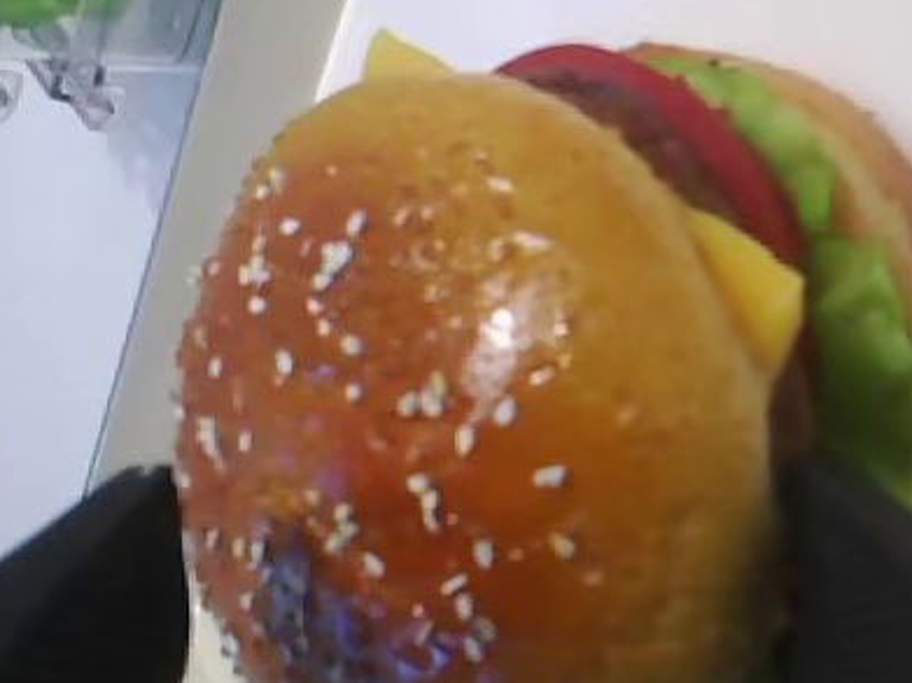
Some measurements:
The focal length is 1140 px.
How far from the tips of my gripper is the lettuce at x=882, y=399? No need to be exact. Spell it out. five centimetres
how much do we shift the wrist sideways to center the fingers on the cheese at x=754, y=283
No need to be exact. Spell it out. three centimetres right
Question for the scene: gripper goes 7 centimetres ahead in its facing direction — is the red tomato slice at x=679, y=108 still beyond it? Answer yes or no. no
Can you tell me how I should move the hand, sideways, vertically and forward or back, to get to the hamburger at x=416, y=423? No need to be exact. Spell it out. one centimetre left, three centimetres up, one centimetre back
